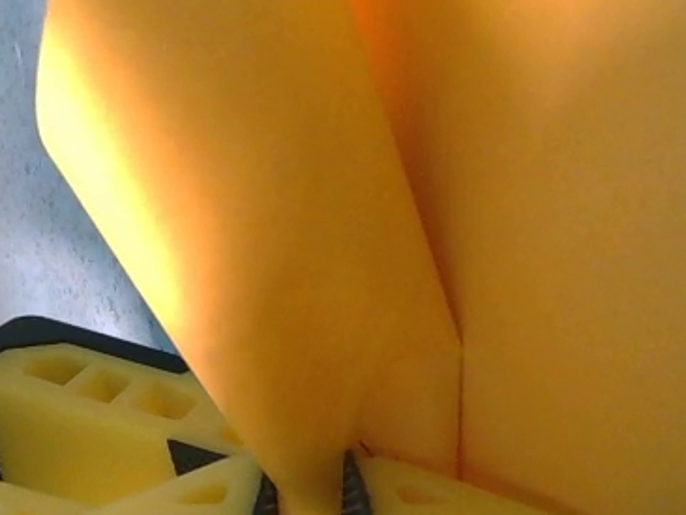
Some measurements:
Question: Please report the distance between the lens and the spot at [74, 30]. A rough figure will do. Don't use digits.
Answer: six centimetres

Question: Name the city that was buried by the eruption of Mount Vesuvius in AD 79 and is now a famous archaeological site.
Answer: The Roman city of Pompeii was buried by the eruption.

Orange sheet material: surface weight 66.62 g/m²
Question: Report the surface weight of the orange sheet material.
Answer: 66.62 g/m²

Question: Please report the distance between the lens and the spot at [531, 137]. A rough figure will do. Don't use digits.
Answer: seven centimetres

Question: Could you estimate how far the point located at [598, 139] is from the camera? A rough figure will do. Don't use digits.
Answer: six centimetres

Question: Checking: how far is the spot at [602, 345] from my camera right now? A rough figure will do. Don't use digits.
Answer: seven centimetres

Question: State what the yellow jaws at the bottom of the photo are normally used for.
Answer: Gripping and holding objects

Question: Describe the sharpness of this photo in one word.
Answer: Soft

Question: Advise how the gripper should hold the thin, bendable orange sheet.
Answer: Gently, without creasing it

